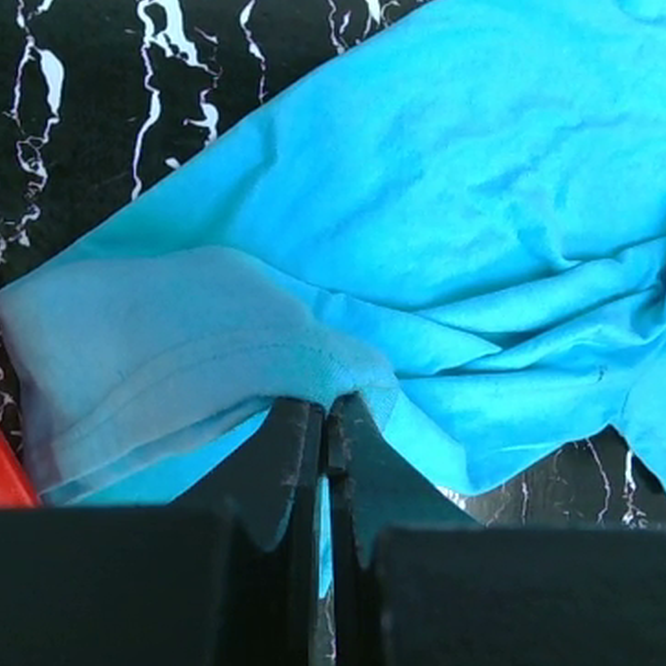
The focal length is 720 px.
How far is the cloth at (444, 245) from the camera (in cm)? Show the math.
True size ≈ 24.2 cm
Edges: (320, 68), (579, 438)
Size in pixels = √((579 - 320)² + (438 - 68)²) = 452 px
Distance from the camera = focal length · true size / size in pixels = 720 · 24.2 / 452 = 38.5 cm
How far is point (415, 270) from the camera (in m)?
0.360
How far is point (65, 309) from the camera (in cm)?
26.3
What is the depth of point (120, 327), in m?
0.250
